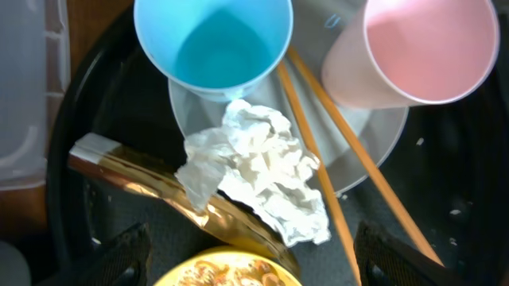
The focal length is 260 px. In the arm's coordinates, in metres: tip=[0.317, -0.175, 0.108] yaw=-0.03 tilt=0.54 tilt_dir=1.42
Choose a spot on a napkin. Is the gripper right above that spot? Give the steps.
Napkin: pixel (250, 161)
Going straight down, the gripper lands at: (245, 203)
Gap right in the image ≈ 0.003 m
Gap up in the image ≈ 0.028 m
Image right, in the arm's axes = (cos(yaw), sin(yaw)) = (cos(-0.03), sin(-0.03)) = (1.000, -0.030)
Image up, in the arm's axes = (-sin(yaw), cos(yaw)) = (0.030, 1.000)
Move = gap right × image right + gap up × image up = 0.003 × (1.000, -0.030) + 0.028 × (0.030, 1.000) = (0.004, 0.028) m
New position = tip + move = (0.317, -0.175) + (0.004, 0.028) = (0.321, -0.147) m
Length of the move = √(0.004² + 0.028²) = 0.028 m
Lined up (within 0.02 m)? 0.028 ≥ 0.02, so no
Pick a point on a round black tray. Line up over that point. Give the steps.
Round black tray: pixel (442, 174)
Going straight down, the gripper lands at: (245, 203)
Gap right in the image ≈ 0.175 m
Gap up in the image ≈ 0.019 m
Image right, in the arm's axes = (cos(yaw), sin(yaw)) = (cos(-0.03), sin(-0.03)) = (1.000, -0.030)
Image up, in the arm's axes = (-sin(yaw), cos(yaw)) = (0.030, 1.000)
Move = gap right × image right + gap up × image up = 0.175 × (1.000, -0.030) + 0.019 × (0.030, 1.000) = (0.176, 0.014) m
New position = tip + move = (0.317, -0.175) + (0.176, 0.014) = (0.493, -0.161) m
Length of the move = √(0.176² + 0.014²) = 0.177 m
Lined up to begin with (within 0.02 m)? 0.177 ≥ 0.02, so no
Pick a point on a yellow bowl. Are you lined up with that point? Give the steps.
Yellow bowl: pixel (219, 264)
Going straight down, the gripper lands at: (245, 203)
Gap right in the image ≈ -0.017 m
Gap up in the image ≈ -0.051 m
Image right, in the arm's axes = (cos(yaw), sin(yaw)) = (cos(-0.03), sin(-0.03)) = (1.000, -0.030)
Image up, in the arm's axes = (-sin(yaw), cos(yaw)) = (0.030, 1.000)
Move = gap right × image right + gap up × image up = -0.017 × (1.000, -0.030) + (-0.051) × (0.030, 1.000) = (-0.019, -0.050) m
New position = tip + move = (0.317, -0.175) + (-0.019, -0.050) = (0.298, -0.225) m
Length of the move = √((-0.019)² + (-0.050)²) = 0.053 m
Lined up (within 0.02 m)? 0.053 ≥ 0.02, so no
